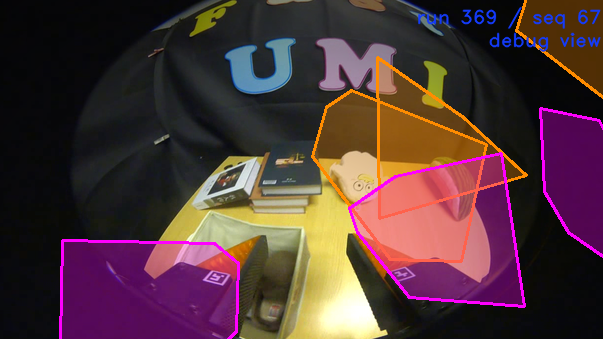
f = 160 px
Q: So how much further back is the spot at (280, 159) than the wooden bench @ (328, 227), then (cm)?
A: 10.8cm
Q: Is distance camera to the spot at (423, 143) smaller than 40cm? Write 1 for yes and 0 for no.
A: 0
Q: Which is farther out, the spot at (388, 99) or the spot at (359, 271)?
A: The spot at (388, 99)
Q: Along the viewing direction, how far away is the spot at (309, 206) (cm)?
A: 49.7cm
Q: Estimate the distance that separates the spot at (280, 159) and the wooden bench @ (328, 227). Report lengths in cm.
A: 28.5cm
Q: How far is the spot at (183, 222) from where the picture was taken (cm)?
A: 43.3cm
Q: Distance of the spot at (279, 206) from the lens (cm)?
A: 44.5cm
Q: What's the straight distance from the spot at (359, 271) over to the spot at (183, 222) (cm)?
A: 58.5cm
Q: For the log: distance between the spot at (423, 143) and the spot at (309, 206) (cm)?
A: 74.4cm
